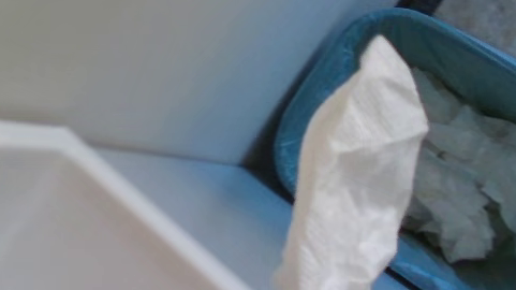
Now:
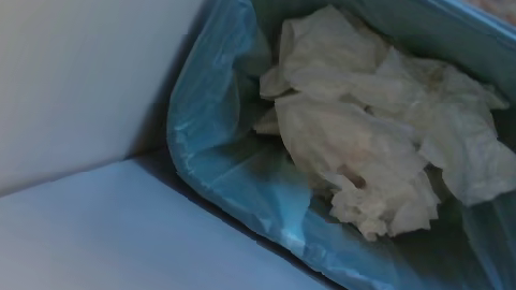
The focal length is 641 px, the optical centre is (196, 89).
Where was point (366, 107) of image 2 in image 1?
[439, 153]
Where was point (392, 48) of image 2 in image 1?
[465, 106]
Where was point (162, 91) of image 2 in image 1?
[278, 112]
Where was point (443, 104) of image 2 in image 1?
[506, 157]
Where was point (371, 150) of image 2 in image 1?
[441, 190]
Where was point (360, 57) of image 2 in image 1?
[438, 111]
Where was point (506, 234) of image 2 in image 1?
out of view
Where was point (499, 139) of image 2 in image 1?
out of view
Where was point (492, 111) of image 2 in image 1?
out of view
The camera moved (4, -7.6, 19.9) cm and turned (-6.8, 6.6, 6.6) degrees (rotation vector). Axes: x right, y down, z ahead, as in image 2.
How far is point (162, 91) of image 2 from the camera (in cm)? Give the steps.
Same point in image 1: (278, 112)
Lens distortion: small
Without the rotation = (278, 112) rotated by (6.8, -6.6, -6.6) degrees = (202, 31)
Shift in y = 31 - 91 = -60 px
Pixels from centre = 31 - 89 = -58 px
Depth = (focal length * move down - pixels from centre * move ahead) / shift = (641 * (-7.6) - (-58) * 19.9) / (-60) = (-4871.6 - (-1154.2)) / (-60) = -3717.4 / (-60) = 62.0 cm
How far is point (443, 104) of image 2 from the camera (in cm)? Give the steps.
Same point in image 1: (506, 157)
Lens distortion: small
Without the rotation = (506, 157) rotated by (6.8, -6.6, -6.6) degrees = (420, 49)
Shift in y = 49 - 104 = -55 px
Pixels from centre = 49 - 89 = -40 px
Depth = (focal length * move down - pixels from centre * move ahead) / shift = (641 * (-7.6) - (-40) * 19.9) / (-55) = (-4871.6 - (-796)) / (-55) = -4075.6 / (-55) = 74.1 cm
